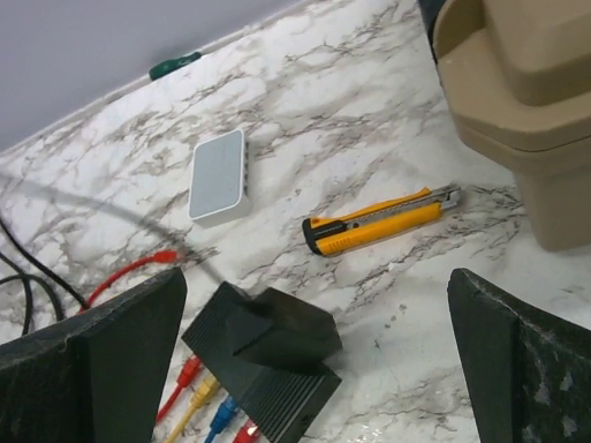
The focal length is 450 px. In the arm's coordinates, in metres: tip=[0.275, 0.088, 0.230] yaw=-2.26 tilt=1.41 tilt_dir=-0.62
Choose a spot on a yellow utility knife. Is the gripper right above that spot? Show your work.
Yellow utility knife: at (330, 235)
Spot straight below the gripper: (457, 388)
Offset right in the picture ≈ -0.087 m
Offset up in the picture ≈ 0.134 m
Picture right, in the arm's axes = (cos(yaw), sin(yaw)) = (cos(-2.26), sin(-2.26)) = (-0.636, -0.772)
Picture up, in the arm's axes = (-sin(yaw), cos(yaw)) = (0.772, -0.636)
Move = offset right · picture right + offset up · picture up = -0.087 · (-0.636, -0.772) + 0.134 · (0.772, -0.636) = (0.159, -0.018) m
Goal = tip + move = (0.275, 0.088) + (0.159, -0.018) = (0.434, 0.070) m
Distance to move = √(0.159² + (-0.018)²) = 0.160 m
Lined up (within 0.02 m)? 0.160 ≥ 0.02, so no
